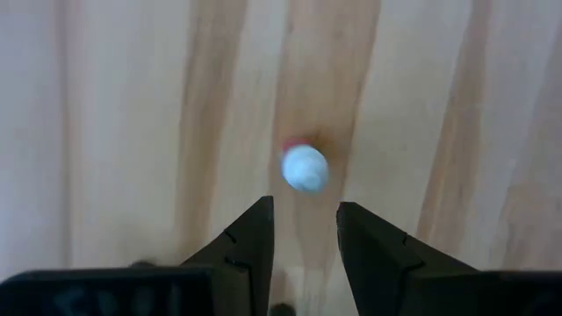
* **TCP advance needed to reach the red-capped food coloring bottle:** 1.8 cm
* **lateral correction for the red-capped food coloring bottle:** 0.1 cm left
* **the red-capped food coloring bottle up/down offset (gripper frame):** 1.3 cm up
